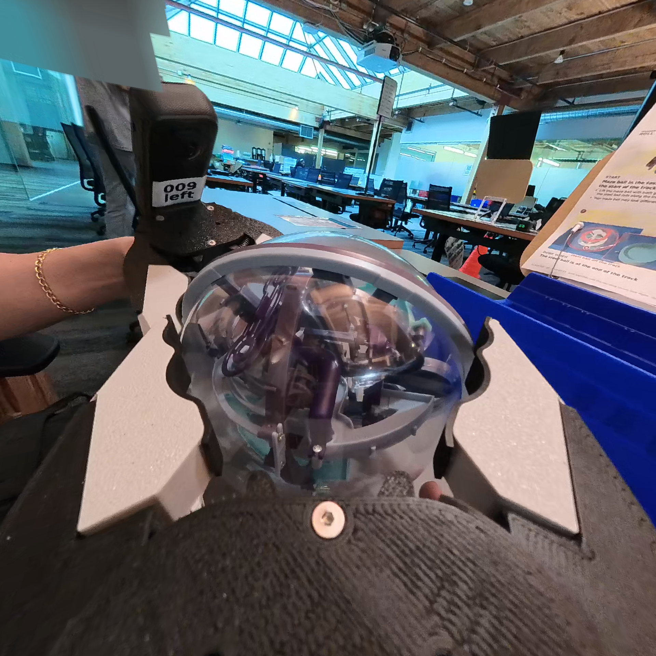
Report the depth value at the spot at pixel x=250, y=13. Give it in feet. Roughly is fine. Answer in a sentence.
The spot at pixel x=250, y=13 sits about 16 ft away.

Assess if the spot at pixel x=191, y=14 is at a larger distance from the camera than the spot at pixel x=270, y=458. True or false?
true

So how far away from us is the spot at pixel x=61, y=101 in this picture? Give it in feet. Roughly is fine. Answer in a sentence.
The spot at pixel x=61, y=101 sits about 14 ft away.

When you look at this picture and think about how far things are from the camera, which would you say is nearer, the spot at pixel x=514, y=299 or the spot at pixel x=557, y=30? Answer in a sentence.
The spot at pixel x=514, y=299 sits closer.

Given 0.27 ft, is the spot at pixel x=181, y=132 nearer the camera than that? True or false?
false

